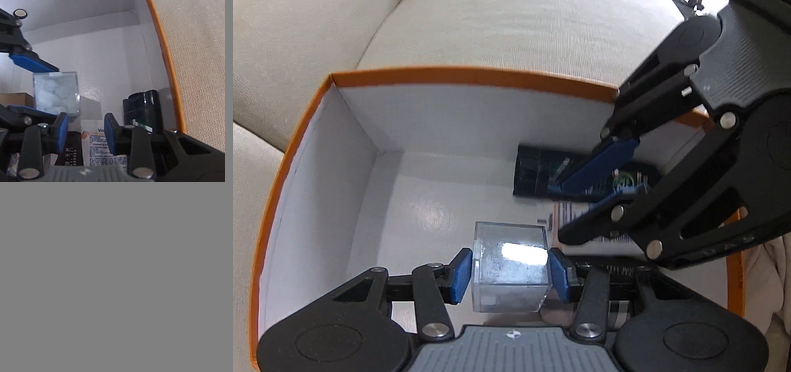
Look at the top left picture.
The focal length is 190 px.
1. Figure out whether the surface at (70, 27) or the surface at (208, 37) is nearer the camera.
surface at (208, 37)
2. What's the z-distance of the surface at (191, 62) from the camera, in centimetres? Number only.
24.7
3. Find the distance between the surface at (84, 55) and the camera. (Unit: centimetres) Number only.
28.2
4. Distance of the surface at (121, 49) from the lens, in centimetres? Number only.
27.5
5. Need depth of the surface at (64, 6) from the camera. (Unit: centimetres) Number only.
27.6
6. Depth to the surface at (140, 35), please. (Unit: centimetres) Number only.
27.6
